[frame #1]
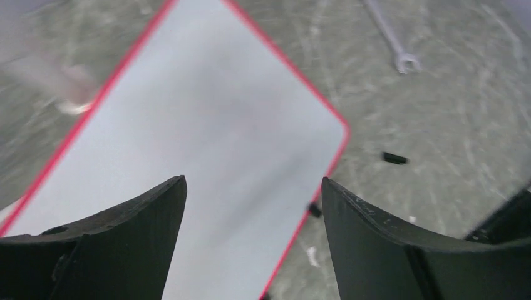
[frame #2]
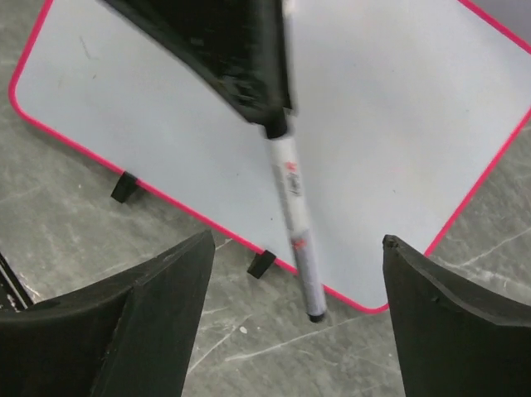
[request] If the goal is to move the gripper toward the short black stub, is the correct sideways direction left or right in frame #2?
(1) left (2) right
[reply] 1
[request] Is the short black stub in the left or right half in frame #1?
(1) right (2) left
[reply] 1
